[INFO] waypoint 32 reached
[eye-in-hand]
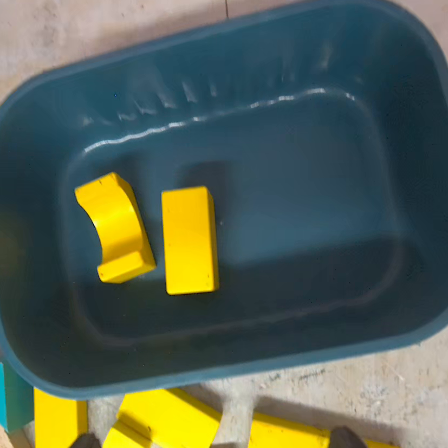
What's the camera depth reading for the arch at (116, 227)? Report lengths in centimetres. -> It's about 23.3 centimetres away.
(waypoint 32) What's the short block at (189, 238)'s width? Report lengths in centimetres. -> I'd put it at 3.1 centimetres.
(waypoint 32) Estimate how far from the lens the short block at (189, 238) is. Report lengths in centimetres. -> Maybe 21.6 centimetres.
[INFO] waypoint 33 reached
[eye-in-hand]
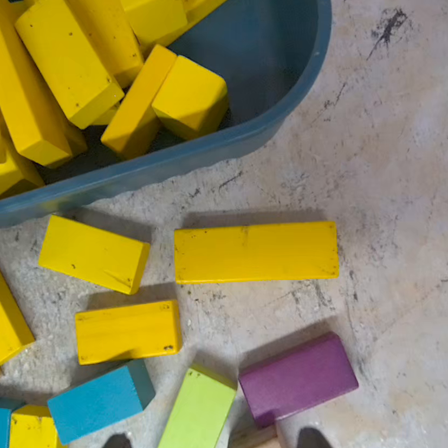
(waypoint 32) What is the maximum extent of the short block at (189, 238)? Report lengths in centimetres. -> Somewhere around 5.8 centimetres.
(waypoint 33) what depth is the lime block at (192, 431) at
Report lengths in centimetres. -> The depth is 20.2 centimetres.
